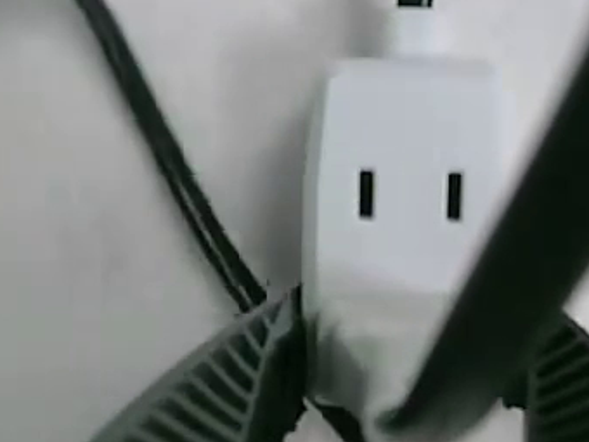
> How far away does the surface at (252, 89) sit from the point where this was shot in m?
Around 0.141 meters.
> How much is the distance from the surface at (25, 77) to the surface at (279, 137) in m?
Around 0.044 meters.
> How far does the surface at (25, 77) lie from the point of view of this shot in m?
Around 0.135 meters.
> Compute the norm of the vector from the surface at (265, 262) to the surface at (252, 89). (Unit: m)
Around 0.032 meters.
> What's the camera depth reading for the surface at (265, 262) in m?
Around 0.147 meters.
